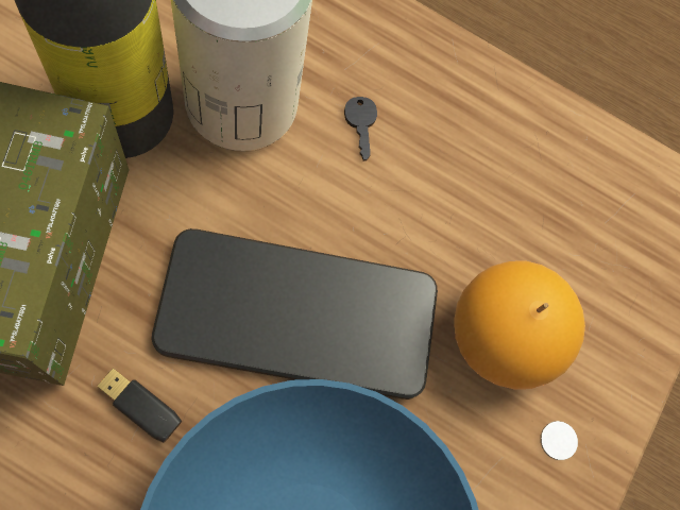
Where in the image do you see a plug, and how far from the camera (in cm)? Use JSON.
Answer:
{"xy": [140, 406], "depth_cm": 41.1}

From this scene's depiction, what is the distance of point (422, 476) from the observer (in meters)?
0.397

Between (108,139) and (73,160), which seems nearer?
(73,160)

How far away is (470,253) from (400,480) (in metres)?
0.138

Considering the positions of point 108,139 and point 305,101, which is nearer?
point 108,139

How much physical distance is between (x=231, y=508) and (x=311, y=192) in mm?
179

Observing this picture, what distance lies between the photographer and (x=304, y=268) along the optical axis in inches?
17.45

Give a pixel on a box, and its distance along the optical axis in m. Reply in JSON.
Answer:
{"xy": [13, 233], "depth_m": 0.361}

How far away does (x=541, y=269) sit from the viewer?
0.411 meters

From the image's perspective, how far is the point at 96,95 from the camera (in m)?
0.390

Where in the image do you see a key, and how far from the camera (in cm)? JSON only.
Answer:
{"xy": [361, 120], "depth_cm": 48.0}

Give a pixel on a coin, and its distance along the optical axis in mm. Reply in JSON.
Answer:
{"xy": [559, 440], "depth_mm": 436}

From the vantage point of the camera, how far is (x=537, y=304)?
39.5 centimetres

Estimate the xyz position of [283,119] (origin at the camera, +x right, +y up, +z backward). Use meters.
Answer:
(-0.032, 0.076, -0.449)

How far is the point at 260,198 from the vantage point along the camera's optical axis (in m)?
0.462

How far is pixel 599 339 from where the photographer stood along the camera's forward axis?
1.507 feet

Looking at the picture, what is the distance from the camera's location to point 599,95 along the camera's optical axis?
1.609 m

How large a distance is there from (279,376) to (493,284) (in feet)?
0.402

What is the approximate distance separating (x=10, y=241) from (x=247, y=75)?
13.2cm

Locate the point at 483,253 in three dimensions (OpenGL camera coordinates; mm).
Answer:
(84, 1, -467)

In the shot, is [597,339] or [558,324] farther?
[597,339]
